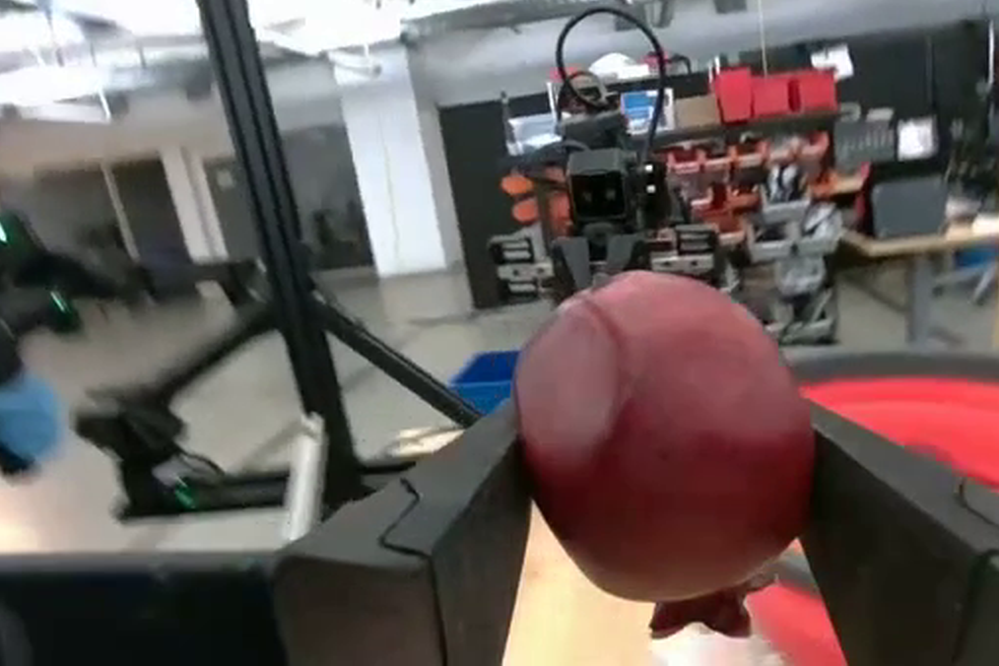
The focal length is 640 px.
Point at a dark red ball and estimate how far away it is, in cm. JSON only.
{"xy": [663, 436], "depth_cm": 7.9}
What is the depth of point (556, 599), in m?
0.51
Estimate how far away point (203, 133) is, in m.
4.83
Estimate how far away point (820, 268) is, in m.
2.21
